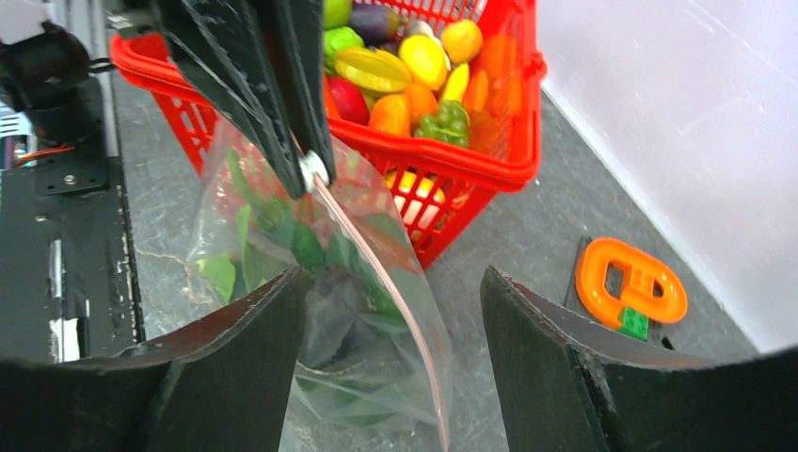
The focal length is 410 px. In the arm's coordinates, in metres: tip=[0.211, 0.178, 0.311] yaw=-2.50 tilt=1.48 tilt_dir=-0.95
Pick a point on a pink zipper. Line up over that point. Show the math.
Pink zipper: pixel (393, 291)
Going straight down, the gripper lands at: (388, 283)
Gap right in the picture ≈ 0.001 m
Gap up in the picture ≈ -0.003 m
Picture right, in the arm's axes = (cos(yaw), sin(yaw)) = (cos(-2.50), sin(-2.50)) = (-0.801, -0.598)
Picture up, in the arm's axes = (-sin(yaw), cos(yaw)) = (0.598, -0.801)
Move = gap right × picture right + gap up × picture up = 0.001 × (-0.801, -0.598) + (-0.003) × (0.598, -0.801) = (-0.003, 0.002) m
New position = tip + move = (0.211, 0.178) + (-0.003, 0.002) = (0.208, 0.180) m
Distance to move = √((-0.003)² + 0.002²) = 0.004 m
Already lined up (within 0.02 m)? 0.004 < 0.02, so yes
